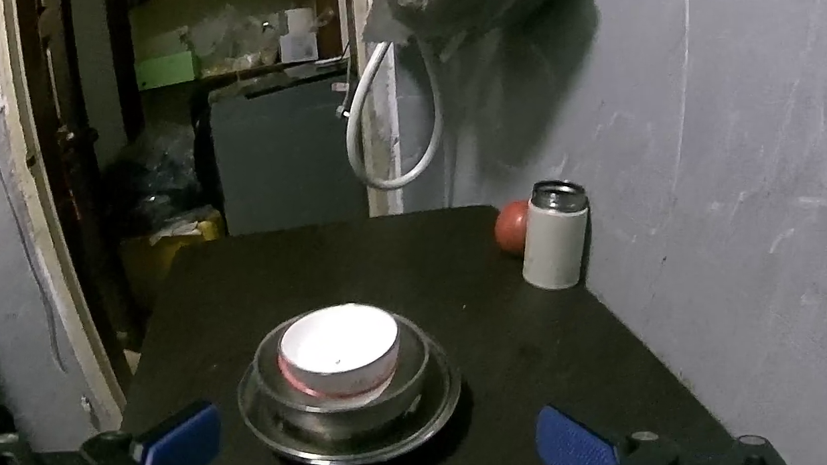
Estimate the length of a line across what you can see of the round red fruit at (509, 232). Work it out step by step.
True size ≈ 6.1 cm
Opposite edges: (507, 252), (513, 201)
Apparent size = √((513 − 507)² + (252 − 201)²) = 51 px
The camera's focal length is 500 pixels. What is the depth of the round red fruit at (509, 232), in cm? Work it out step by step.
Distance from the camera = focal length × true size ÷ apparent size = 500 × 6.1 ÷ 51 = 59.8 cm
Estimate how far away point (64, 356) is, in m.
0.979
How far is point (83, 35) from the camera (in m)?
1.542
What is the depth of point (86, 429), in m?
1.080
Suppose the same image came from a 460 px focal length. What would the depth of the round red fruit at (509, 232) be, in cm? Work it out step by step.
Distance from the camera = focal length × true size ÷ apparent size = 460 × 6.1 ÷ 51 = 55.0 cm
